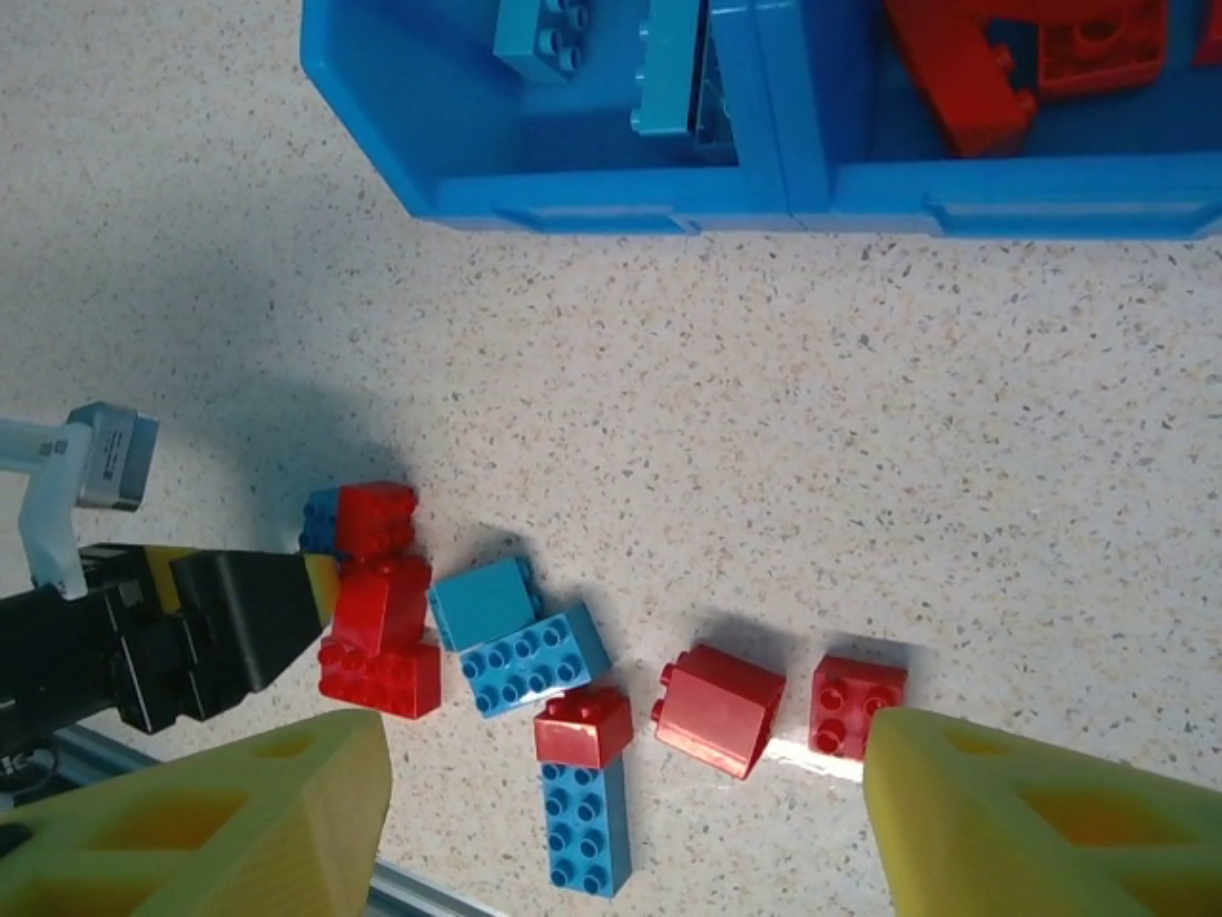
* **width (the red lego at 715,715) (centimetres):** 4.1
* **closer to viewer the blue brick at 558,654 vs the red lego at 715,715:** red lego
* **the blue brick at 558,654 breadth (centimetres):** 3.1
